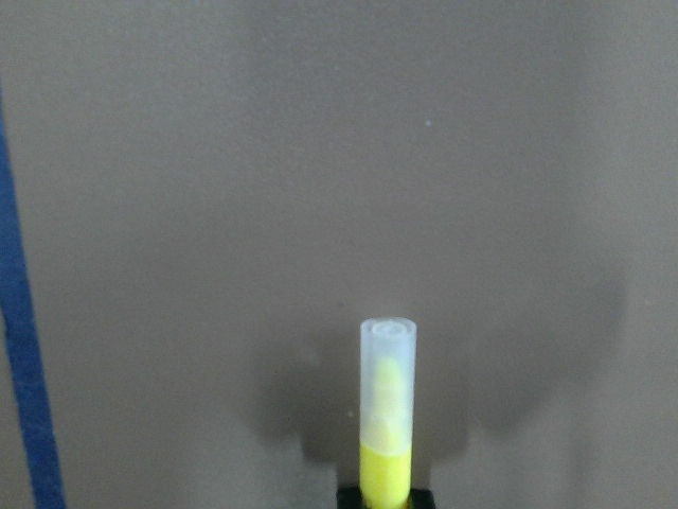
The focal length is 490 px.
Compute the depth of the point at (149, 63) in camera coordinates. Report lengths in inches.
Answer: 5.0 in.
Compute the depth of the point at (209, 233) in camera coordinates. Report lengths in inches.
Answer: 5.4 in.
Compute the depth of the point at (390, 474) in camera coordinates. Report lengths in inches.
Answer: 5.4 in.
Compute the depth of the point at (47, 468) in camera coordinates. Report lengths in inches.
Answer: 6.1 in.
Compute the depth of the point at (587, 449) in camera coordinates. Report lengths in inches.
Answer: 6.2 in.
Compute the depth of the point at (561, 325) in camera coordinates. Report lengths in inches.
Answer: 5.8 in.
